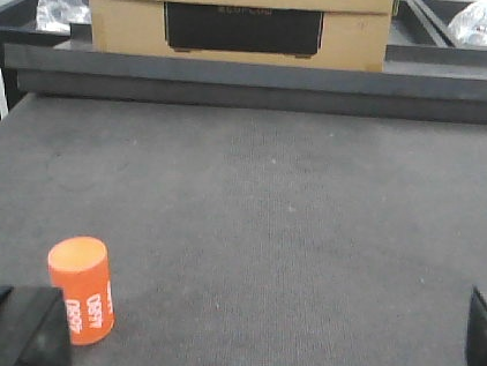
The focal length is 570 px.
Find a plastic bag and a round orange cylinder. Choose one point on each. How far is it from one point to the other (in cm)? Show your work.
Plastic bag: at (486, 23), depth ≈ 163.4 cm
Round orange cylinder: at (77, 260), depth ≈ 45.9 cm
Difference in the image plane ≈ 90.3 cm
Depth difference = 163.4 − 45.9 = 117.5 cm
Straight-line distance = √(difference in the image plane² + depth difference²) = √(90.3² + 117.5²) = 148.2 cm
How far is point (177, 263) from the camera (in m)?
0.58
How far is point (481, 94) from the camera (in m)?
0.91
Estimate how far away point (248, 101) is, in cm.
92.4
